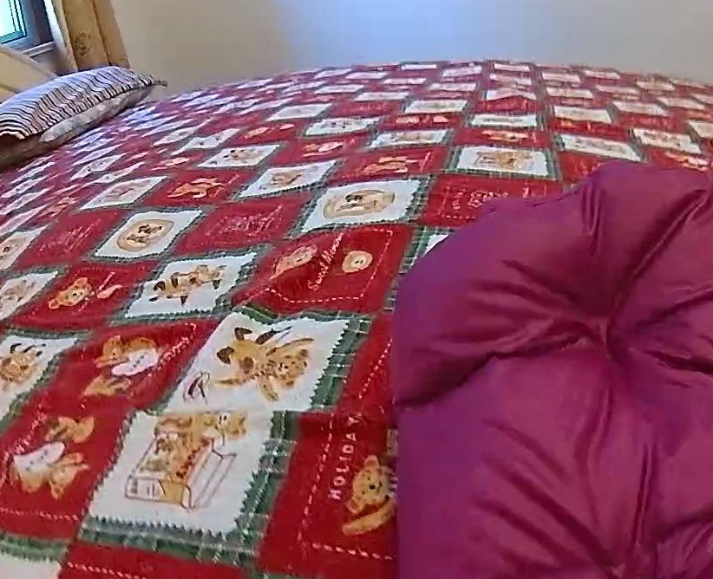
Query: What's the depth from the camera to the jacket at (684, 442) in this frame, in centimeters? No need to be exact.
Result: That's 11cm.
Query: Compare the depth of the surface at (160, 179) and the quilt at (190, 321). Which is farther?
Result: The surface at (160, 179) lies farther out.
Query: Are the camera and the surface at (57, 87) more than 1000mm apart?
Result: yes
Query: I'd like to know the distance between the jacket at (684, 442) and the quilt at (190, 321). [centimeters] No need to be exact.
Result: ~27cm
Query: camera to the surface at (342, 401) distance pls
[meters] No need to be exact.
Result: Somewhere near 0.22m.
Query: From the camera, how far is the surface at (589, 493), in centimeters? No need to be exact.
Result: 11cm from the camera.
